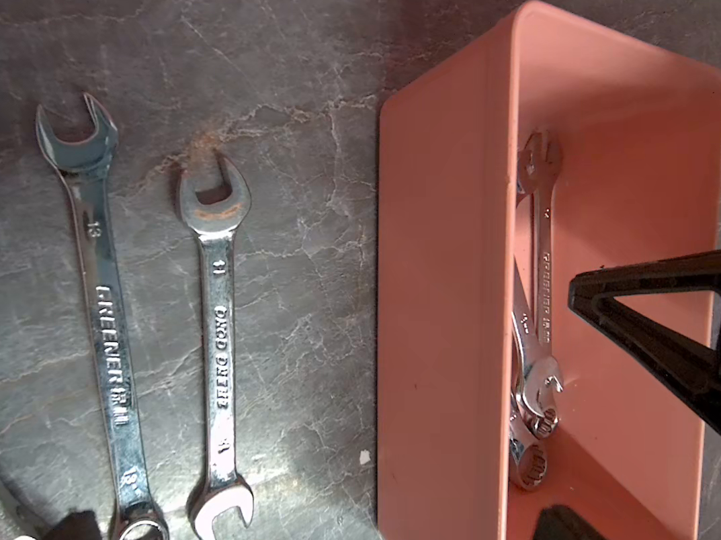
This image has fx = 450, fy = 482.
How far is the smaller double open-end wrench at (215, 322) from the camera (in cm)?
17.7
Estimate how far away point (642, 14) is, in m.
0.333
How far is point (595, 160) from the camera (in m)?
0.267
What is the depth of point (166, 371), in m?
0.182
